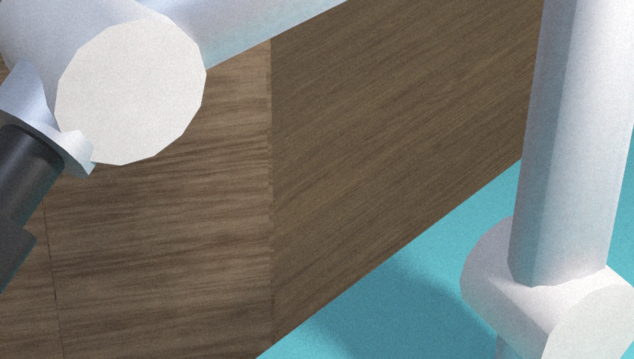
**Find the distance between the surface at 576,346 and the camera.**
41.0 inches

**Find the distance between the surface at 628,141 and the camera.**
38.6 inches

**Find the distance between the surface at 514,345 and the camera.**
41.8 inches

**Find the distance between the surface at 534,212 and the camera.**
39.6 inches

